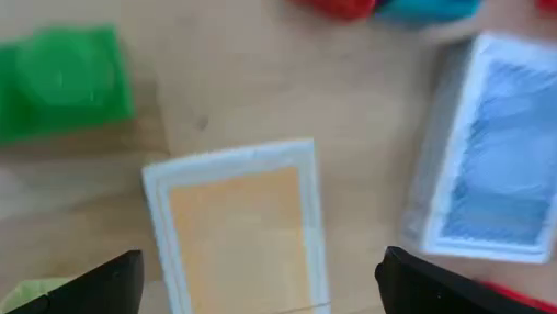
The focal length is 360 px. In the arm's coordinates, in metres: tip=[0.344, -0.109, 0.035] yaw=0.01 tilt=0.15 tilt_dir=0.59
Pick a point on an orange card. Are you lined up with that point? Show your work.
Orange card: pixel (242, 247)
Going straight down, the gripper lands at: (244, 228)
Gap right in the image ≈ -0.001 m
Gap up in the image ≈ -0.008 m
Image right, in the arm's axes = (cos(yaw), sin(yaw)) = (cos(0.01), sin(0.01)) = (1.000, 0.010)
Image up, in the arm's axes = (-sin(yaw), cos(yaw)) = (-0.010, 1.000)
Move = gap right · image right + gap up · image up = -0.001 · (1.000, 0.010) + (-0.008) · (-0.010, 1.000) = (-0.001, -0.008) m
New position = tip + move = (0.344, -0.109) + (-0.001, -0.008) = (0.343, -0.117) m
Distance to move = √((-0.001)² + (-0.008)²) = 0.008 m
Lined up (within 0.02 m)? 0.008 < 0.02, so yes
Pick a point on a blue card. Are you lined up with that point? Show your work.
Blue card: pixel (500, 165)
Going straight down, the gripper lands at: (244, 228)
Gap right in the image ≈ 0.110 m
Gap up in the image ≈ 0.022 m
Image right, in the arm's axes = (cos(yaw), sin(yaw)) = (cos(0.01), sin(0.01)) = (1.000, 0.010)
Image up, in the arm's axes = (-sin(yaw), cos(yaw)) = (-0.010, 1.000)
Move = gap right · image right + gap up · image up = 0.110 · (1.000, 0.010) + 0.022 · (-0.010, 1.000) = (0.110, 0.023) m
New position = tip + move = (0.344, -0.109) + (0.110, 0.023) = (0.454, -0.086) m
Distance to move = √(0.110² + 0.023²) = 0.112 m
Lined up (within 0.02 m)? 0.112 ≥ 0.02, so no
